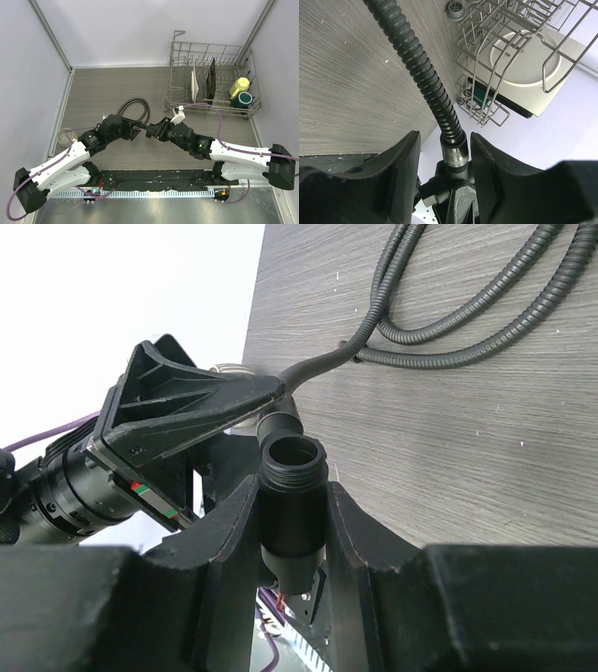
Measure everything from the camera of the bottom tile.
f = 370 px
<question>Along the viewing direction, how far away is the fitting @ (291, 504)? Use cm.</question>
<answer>It's 11.7 centimetres away.</answer>
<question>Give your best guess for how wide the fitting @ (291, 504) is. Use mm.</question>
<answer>Approximately 19 millimetres.</answer>
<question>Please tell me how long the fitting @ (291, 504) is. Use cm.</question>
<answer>6.3 centimetres.</answer>
